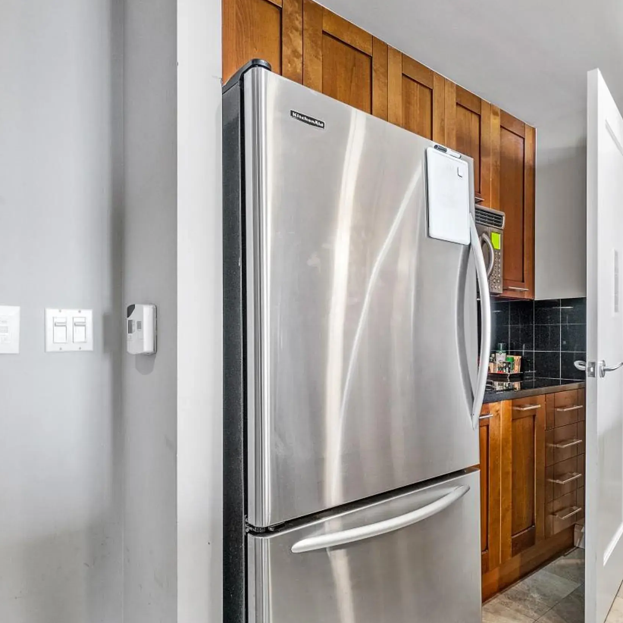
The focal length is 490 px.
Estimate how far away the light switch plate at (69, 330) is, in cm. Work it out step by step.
Edges: (45, 329), (93, 329)
Real size ≈ 12.8 cm
Size in pixels = 93 - 45 = 48 px
Depth = focal length · real size / size in pixels = 490 · 12.8 / 48 = 130.7 cm
